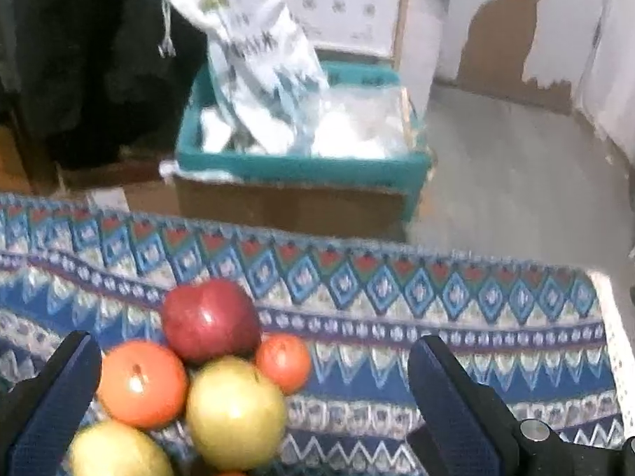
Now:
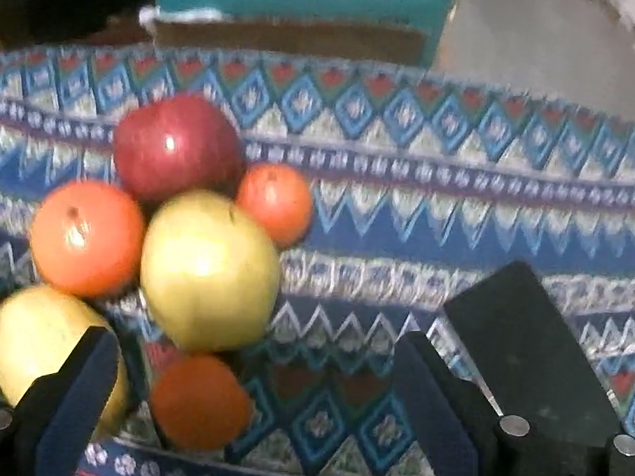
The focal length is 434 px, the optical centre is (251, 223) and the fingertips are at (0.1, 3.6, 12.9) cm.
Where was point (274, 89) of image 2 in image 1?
[282, 266]
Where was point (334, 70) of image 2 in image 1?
[330, 249]
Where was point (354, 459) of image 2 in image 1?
out of view
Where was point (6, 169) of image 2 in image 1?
[61, 313]
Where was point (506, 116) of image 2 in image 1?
[465, 283]
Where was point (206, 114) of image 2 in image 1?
[236, 299]
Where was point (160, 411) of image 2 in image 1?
out of view
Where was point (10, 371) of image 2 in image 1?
out of view
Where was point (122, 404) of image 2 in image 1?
out of view
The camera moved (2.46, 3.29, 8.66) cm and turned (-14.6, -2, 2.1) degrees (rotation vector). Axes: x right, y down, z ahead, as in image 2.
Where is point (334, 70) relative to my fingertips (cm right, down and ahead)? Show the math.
Match in image 1: (330, 249)
Lens distortion: too large to triangulate
Depth by eye ~ 29.6 cm
Right of the camera ~ 6.0 cm
Down from the camera ~ -11.1 cm
Offset = (right, down, depth) - fingertips = (6.0, -11.1, 29.6) - (0.1, 3.6, 12.9) = (5.9, -14.7, 16.7) cm
Between the fingers? no
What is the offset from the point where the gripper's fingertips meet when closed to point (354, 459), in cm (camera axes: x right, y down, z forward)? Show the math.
Match in image 1: out of view, so can't triangulate
Depth by eye ~ 18.9 cm
Right of the camera ~ 5.1 cm
Down from the camera ~ 11.8 cm
Offset = (right, down, depth) - fingertips = (5.1, 11.8, 18.9) - (0.1, 3.6, 12.9) = (5.0, 8.2, 6.0) cm
Between the fingers? no
